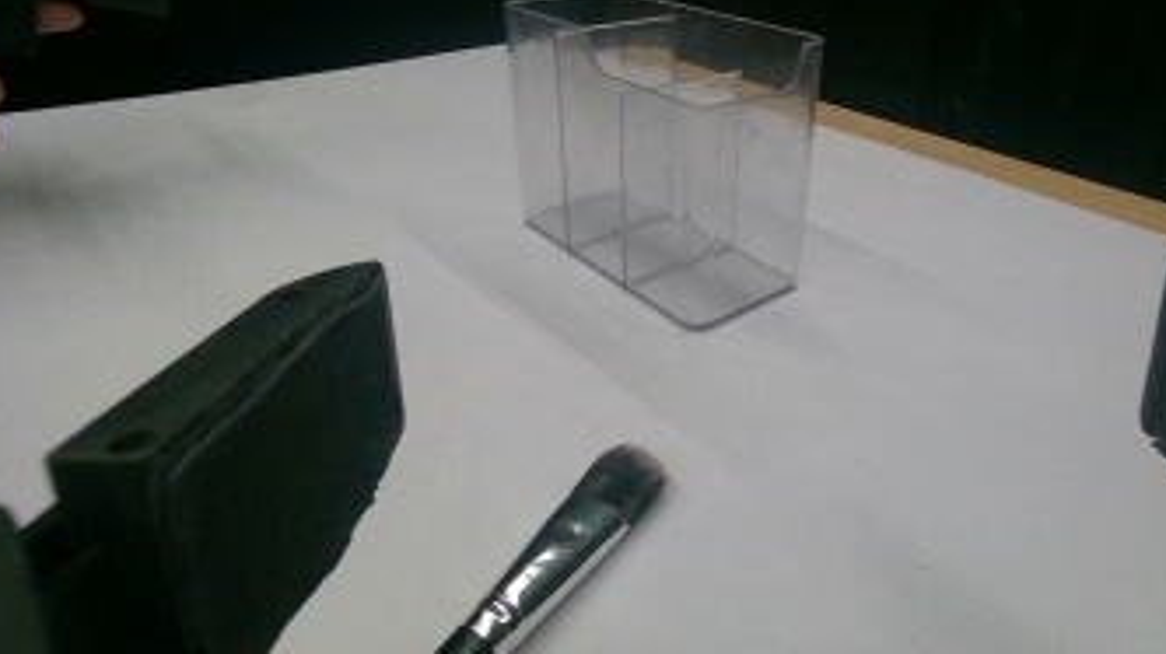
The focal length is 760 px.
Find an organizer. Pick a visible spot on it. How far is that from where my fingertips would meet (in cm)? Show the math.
Where the fingertips would meet: at (759, 278), depth ≈ 11.2 cm
Organizer: at (691, 215), depth ≈ 26.3 cm
Ahead = object depth - fingertip depth = 26.3 - 11.2 = 15.1 cm
Right of the fingertips ≈ -1.1 cm
Down from the fingertips ≈ -1.3 cm
Total distance = √(ahead² + right² + down²) = √(15.1² + (-1.1)² + (-1.3)²) = 15.2 cm
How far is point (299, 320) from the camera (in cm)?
7.1
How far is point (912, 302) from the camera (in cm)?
31.2
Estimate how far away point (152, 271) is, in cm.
30.9
